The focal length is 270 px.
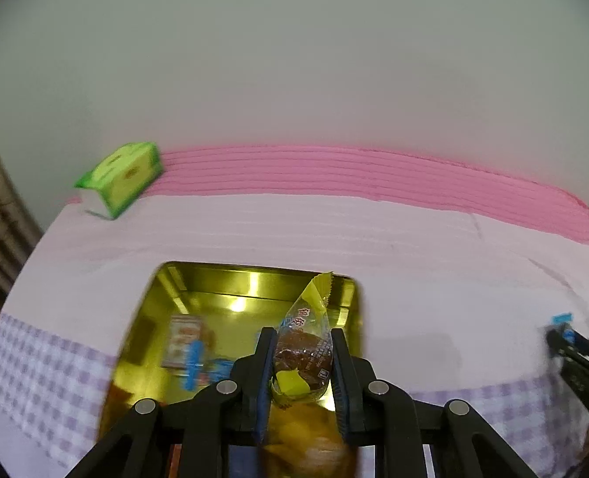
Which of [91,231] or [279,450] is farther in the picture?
[91,231]

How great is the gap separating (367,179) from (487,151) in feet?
0.951

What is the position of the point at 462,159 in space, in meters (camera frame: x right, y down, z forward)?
(0.324, -0.164, 0.438)

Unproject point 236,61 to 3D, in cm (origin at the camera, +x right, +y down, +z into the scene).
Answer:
(-9.5, -29.3, 36.4)

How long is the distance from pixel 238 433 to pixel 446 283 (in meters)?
0.269

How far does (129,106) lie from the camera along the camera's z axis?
1.358 ft

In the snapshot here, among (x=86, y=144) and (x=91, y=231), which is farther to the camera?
(x=86, y=144)

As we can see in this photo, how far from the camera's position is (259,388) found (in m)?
0.073

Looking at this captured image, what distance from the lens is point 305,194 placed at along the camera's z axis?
0.364 metres

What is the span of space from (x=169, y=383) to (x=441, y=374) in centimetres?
24.0

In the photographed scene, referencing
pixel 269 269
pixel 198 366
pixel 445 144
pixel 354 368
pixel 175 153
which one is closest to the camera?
pixel 354 368

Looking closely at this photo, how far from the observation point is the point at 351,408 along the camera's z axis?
0.209ft

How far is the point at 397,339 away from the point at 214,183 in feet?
1.075

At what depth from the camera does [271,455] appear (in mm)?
127

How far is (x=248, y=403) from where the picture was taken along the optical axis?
2.65 inches

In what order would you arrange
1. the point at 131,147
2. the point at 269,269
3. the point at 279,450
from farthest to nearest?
the point at 131,147 → the point at 269,269 → the point at 279,450

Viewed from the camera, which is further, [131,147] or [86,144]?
[86,144]

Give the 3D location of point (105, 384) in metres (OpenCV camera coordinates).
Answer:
(-0.183, 0.133, 0.181)

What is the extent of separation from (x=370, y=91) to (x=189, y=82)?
0.305m

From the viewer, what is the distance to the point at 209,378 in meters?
0.173

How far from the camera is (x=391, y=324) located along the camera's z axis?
0.228 meters

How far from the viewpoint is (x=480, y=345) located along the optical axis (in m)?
0.203

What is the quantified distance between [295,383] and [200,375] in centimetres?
12.4
